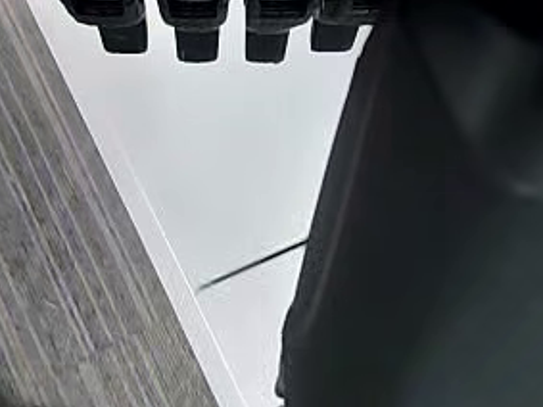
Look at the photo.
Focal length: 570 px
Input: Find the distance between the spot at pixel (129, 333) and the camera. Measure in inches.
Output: 24.0
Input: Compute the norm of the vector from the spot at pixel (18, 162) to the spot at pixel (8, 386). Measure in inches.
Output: 8.9
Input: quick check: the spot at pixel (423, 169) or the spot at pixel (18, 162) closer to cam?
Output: spot at pixel (423, 169)
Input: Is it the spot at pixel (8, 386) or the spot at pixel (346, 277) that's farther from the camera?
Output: spot at pixel (8, 386)
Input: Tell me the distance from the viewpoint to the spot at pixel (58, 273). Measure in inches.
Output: 23.3
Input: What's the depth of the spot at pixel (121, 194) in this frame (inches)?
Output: 24.7
